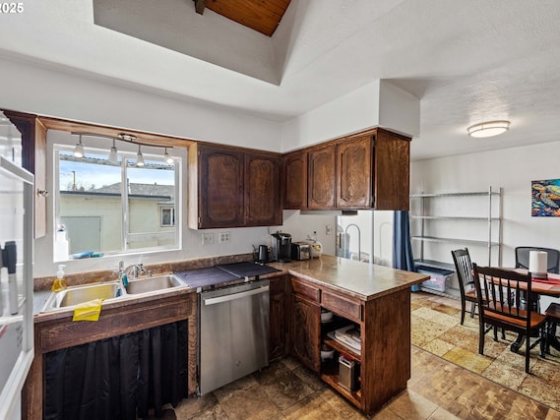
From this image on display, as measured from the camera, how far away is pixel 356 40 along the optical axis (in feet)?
4.82

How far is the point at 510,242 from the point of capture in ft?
12.2

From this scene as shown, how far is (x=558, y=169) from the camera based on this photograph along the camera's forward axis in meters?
3.31

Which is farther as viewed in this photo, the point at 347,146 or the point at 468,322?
the point at 468,322

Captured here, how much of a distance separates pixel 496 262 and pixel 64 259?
5.36 meters

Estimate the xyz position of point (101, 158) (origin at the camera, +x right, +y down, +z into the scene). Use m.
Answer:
(-1.60, -0.46, 2.45)

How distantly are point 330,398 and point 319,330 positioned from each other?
49cm

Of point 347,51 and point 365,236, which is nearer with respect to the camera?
point 347,51

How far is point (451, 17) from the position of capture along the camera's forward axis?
124 cm

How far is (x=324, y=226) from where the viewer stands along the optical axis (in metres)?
3.55

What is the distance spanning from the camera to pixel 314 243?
3129mm

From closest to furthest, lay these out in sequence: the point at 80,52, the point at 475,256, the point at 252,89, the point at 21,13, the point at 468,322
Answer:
the point at 21,13, the point at 80,52, the point at 252,89, the point at 468,322, the point at 475,256

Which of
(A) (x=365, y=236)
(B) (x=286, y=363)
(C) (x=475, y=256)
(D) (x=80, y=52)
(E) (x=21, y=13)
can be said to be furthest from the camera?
(A) (x=365, y=236)

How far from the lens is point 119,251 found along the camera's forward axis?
2.47m

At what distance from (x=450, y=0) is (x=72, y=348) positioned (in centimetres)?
285

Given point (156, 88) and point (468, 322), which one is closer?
point (156, 88)

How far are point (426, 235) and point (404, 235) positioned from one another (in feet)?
1.81

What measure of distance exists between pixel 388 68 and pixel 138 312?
242 cm

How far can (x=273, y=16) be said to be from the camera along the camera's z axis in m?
1.78

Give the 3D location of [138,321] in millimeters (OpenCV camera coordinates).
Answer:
(-994, 784, 1895)

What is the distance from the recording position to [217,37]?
1.72 meters

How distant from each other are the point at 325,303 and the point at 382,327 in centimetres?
46

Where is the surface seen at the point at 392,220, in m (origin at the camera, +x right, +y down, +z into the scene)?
(2.20, 0.21, 4.98)
